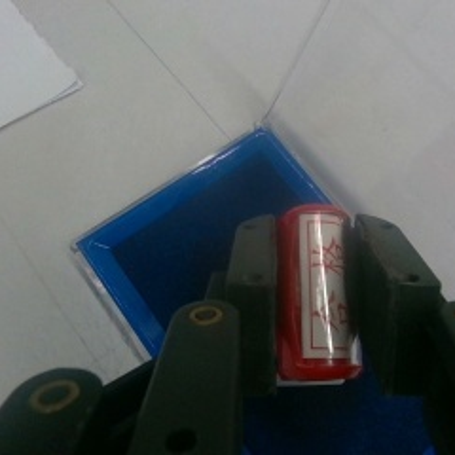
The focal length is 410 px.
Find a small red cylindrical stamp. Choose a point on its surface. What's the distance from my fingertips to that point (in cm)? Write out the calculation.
Where the fingertips would meet: pixel (310, 251), depth ≈ 11.2 cm
Small red cylindrical stamp: pixel (315, 344), depth ≈ 8.6 cm
Ahead = object depth - fingertip depth = 8.6 - 11.2 = -2.6 cm
Right of the fingertips ≈ -0.1 cm
Down from the fingertips ≈ 1.8 cm
Total distance = √(ahead² + right² + down²) = √((-2.6)² + (-0.1)² + 1.8²) = 3.2 cm
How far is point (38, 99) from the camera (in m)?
0.175
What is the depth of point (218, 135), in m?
0.178
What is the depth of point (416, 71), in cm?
20.1
